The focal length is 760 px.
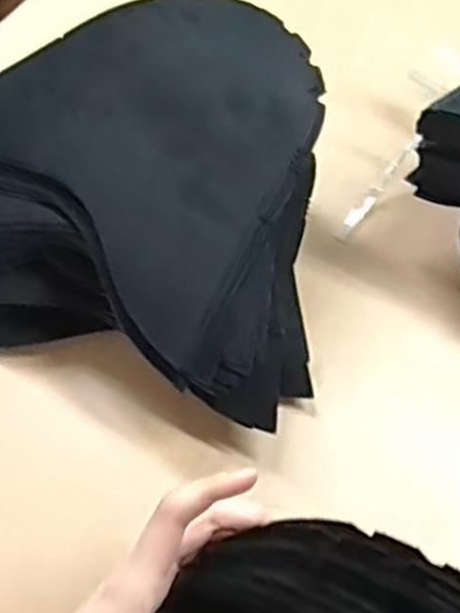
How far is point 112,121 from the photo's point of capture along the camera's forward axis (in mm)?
515

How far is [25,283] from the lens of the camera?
1.765 ft

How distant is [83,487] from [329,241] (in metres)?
0.266

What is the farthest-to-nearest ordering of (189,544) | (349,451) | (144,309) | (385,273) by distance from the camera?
1. (385,273)
2. (349,451)
3. (144,309)
4. (189,544)

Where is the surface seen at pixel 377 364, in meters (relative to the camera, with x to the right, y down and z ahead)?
(0.108, 0.042, 0.567)

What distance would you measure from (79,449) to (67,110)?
236 mm

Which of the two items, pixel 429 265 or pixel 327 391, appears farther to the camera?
pixel 429 265

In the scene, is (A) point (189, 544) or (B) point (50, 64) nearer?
(A) point (189, 544)

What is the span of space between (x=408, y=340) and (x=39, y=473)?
0.284 meters

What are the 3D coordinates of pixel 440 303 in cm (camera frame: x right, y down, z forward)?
(16.1, -0.3, 59.3)

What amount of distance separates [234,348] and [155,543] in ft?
0.565

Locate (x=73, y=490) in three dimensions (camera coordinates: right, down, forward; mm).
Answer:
(-106, 124, 517)

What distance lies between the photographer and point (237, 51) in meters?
0.527

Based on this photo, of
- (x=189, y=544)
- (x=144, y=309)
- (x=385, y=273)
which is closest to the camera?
(x=189, y=544)

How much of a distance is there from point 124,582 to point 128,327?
0.594 ft

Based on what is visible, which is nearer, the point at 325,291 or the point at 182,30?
the point at 182,30

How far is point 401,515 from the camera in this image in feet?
1.692

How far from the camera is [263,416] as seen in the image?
510mm

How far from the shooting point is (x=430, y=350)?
0.573 metres

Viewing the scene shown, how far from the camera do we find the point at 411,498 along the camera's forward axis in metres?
0.523

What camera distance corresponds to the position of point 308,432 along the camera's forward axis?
540mm

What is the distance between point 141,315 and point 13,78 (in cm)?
20.4

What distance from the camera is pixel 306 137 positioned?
525mm
